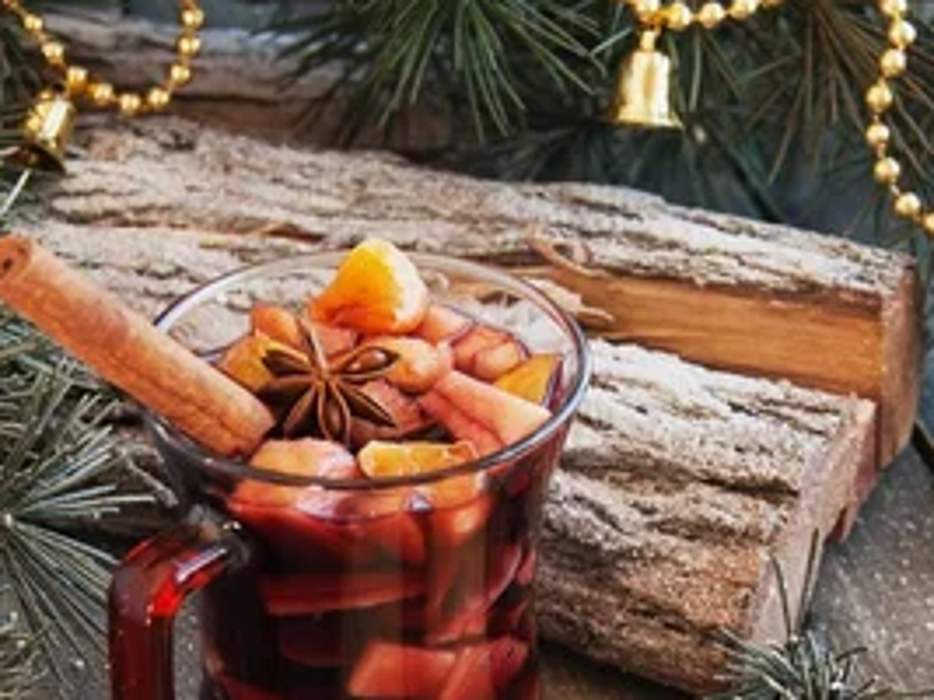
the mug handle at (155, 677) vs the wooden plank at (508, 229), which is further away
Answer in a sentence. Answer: In terms of distance to the camera, between the mug handle at (155, 677) and the wooden plank at (508, 229) the larger belongs to the wooden plank.
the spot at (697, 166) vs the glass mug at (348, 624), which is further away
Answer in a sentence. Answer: In terms of distance to the camera, between the spot at (697, 166) and the glass mug at (348, 624) the larger belongs to the spot at (697, 166).
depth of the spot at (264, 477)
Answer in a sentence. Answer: Relative to the camera, the spot at (264, 477) sits at a depth of 65.6 centimetres.
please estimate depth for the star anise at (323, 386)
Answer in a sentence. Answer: The distance from the camera to the star anise at (323, 386) comes out to 67.9 centimetres.
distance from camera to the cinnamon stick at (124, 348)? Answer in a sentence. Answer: From where the picture was taken, the cinnamon stick at (124, 348) is about 66.2 centimetres away.
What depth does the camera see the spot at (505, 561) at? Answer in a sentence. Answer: The distance between the lens and the spot at (505, 561) is 68.6 centimetres.
